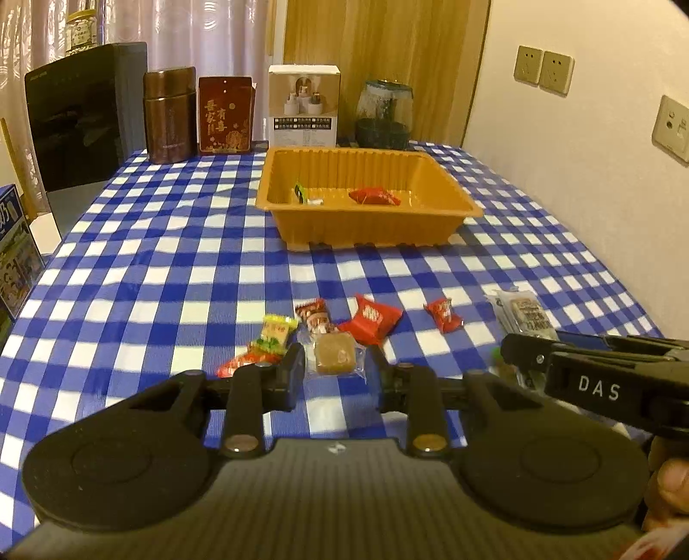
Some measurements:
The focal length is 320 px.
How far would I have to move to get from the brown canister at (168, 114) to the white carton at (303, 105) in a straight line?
That's roughly 10.3 inches.
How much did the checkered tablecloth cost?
I can't tell from the photo.
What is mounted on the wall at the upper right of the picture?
Electrical sockets.
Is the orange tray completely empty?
No, it has items inside.
